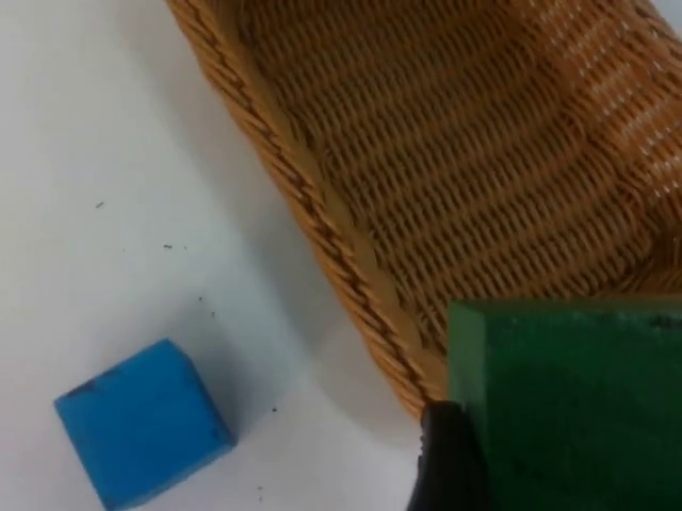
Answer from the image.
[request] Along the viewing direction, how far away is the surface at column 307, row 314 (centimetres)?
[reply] The depth is 32.2cm.
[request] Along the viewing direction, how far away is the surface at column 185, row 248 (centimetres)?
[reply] Roughly 32.9cm.
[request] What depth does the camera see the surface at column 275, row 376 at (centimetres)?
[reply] Around 31.3cm.
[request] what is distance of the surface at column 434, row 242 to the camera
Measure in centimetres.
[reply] About 32.5cm.
